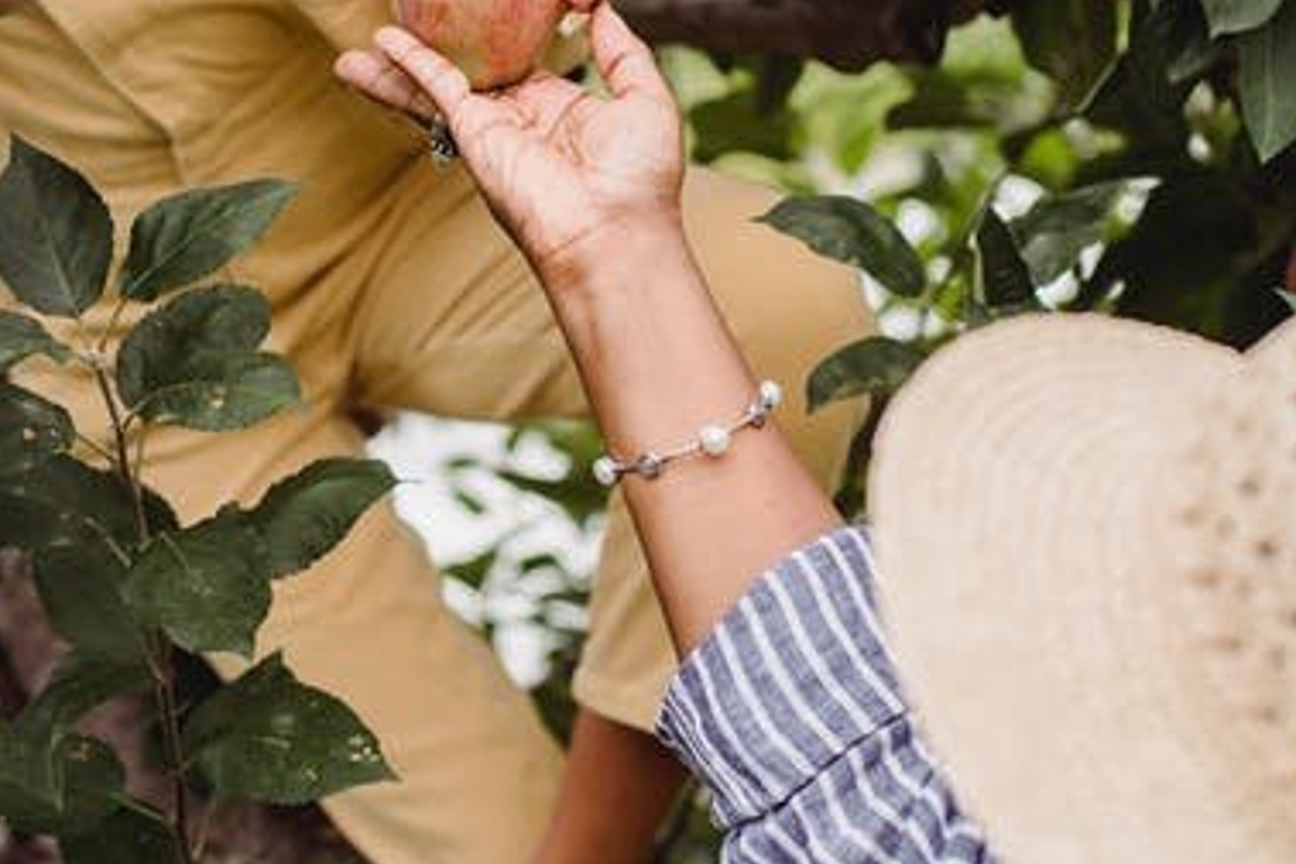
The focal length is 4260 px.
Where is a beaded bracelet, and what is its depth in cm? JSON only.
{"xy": [697, 440], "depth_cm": 146.4}
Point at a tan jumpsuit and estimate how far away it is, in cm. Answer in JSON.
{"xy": [382, 245], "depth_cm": 196.7}
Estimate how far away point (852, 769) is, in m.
1.40
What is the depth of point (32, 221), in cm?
158.6
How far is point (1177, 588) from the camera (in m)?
1.23
